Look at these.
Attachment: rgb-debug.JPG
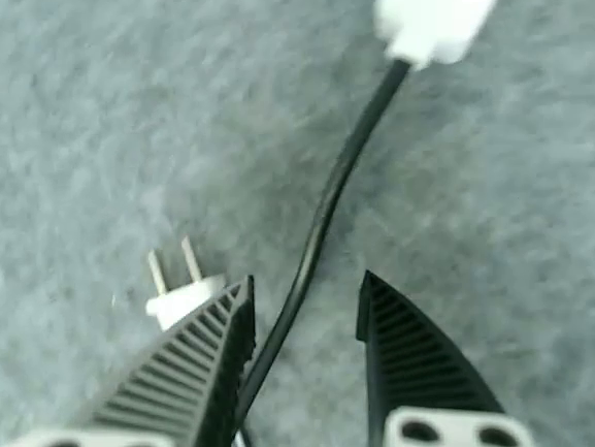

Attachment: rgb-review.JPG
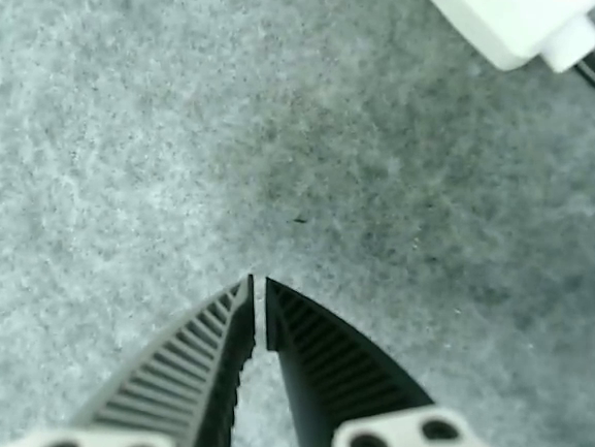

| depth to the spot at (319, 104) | 5.2 inches |
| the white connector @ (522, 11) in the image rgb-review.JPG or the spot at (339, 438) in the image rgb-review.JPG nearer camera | the spot at (339, 438) in the image rgb-review.JPG |
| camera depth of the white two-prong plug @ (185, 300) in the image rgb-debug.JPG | 5.8 inches |
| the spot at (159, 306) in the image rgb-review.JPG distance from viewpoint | 6.1 inches |
